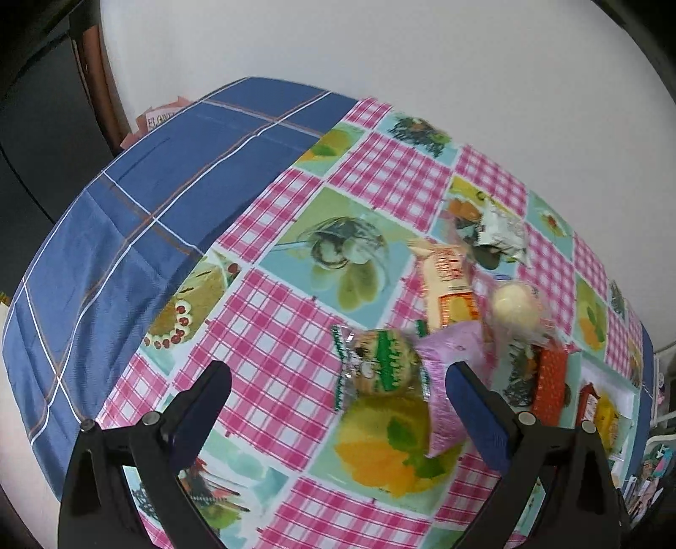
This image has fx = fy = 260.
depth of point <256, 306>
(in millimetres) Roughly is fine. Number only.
201

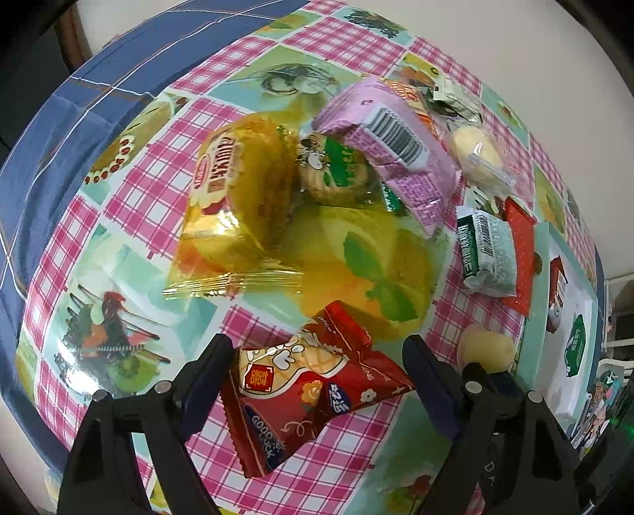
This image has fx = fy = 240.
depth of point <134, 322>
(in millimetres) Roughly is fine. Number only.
113

